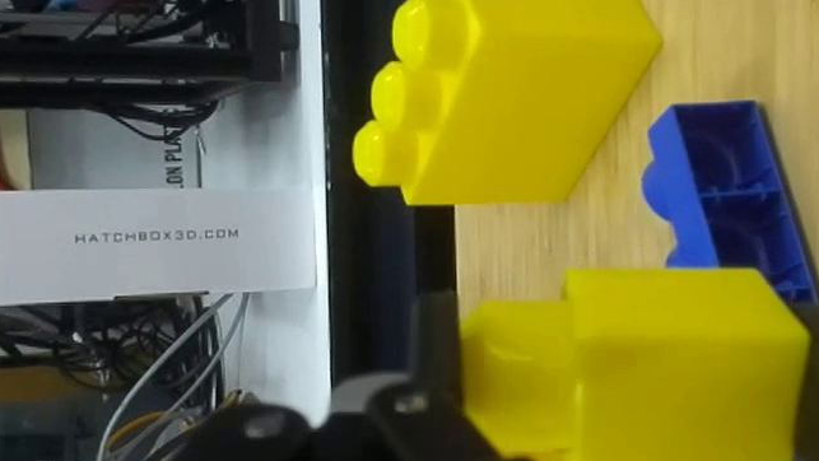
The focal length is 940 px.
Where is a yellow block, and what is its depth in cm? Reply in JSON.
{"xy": [506, 83], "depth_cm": 35.5}
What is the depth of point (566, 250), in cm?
43.9
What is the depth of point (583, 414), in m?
0.153
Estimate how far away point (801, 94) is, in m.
0.299
